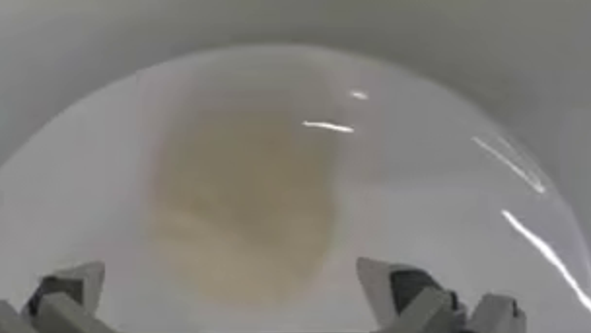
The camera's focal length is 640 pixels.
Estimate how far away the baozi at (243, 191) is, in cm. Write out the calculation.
True size ≈ 9.0 cm
Opposite edges: (243, 108), (243, 304)
Size in the image = 304 - 108 = 196 px
Distance from the camera = focal length · true size / size in the image = 640 · 9.0 / 196 = 29.4 cm
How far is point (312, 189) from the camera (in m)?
0.287
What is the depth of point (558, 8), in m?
0.298
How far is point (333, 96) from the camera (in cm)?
27.8
